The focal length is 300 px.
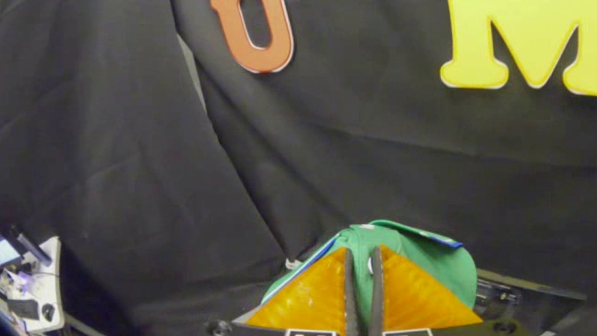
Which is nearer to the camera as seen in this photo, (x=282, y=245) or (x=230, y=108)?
(x=230, y=108)

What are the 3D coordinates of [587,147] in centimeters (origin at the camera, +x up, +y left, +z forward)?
(2.1, -49.3, 33.2)

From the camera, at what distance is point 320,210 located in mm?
1075

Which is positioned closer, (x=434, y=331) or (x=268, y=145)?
(x=434, y=331)

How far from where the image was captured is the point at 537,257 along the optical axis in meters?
0.539

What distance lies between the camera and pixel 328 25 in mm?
521

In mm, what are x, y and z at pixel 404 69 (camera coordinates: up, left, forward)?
(204, -188, 486)

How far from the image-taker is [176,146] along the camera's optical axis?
3.290 feet

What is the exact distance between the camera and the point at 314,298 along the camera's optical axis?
10.2 centimetres

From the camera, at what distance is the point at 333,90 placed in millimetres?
638

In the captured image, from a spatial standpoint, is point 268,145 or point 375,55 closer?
point 375,55

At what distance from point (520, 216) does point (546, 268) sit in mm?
248

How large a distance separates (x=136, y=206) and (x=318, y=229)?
2.474ft

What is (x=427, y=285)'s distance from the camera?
0.101m

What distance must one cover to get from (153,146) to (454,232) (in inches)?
39.11

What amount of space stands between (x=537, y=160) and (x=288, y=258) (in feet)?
4.040

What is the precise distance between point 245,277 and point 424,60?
1.334m

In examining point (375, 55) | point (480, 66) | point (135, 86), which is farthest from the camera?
point (135, 86)

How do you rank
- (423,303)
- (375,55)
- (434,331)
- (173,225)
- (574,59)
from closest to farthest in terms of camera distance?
(434,331), (423,303), (574,59), (375,55), (173,225)

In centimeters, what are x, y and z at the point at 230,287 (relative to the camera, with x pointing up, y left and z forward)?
(-67.8, 36.8, 133.7)

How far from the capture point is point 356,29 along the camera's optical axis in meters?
0.488

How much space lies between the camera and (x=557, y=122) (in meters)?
0.349

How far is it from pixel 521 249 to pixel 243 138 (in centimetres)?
96.4
